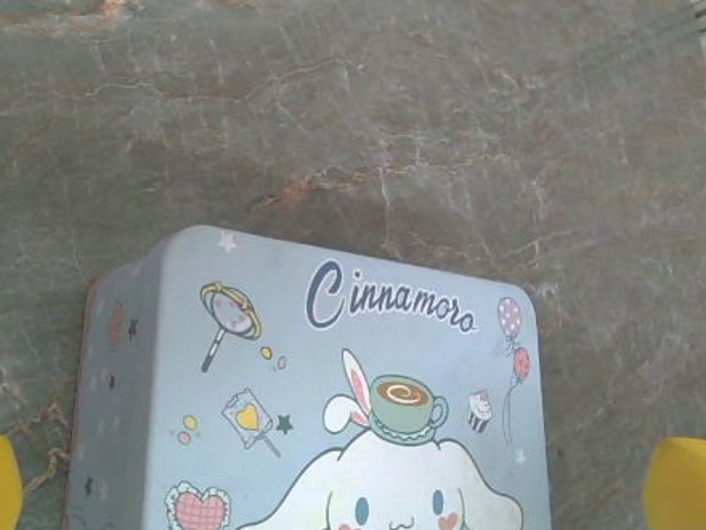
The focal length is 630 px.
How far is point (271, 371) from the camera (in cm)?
18.8
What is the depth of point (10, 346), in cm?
21.5
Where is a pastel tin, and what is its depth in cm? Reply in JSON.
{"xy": [310, 423], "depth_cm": 19.2}
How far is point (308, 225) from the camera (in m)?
0.305
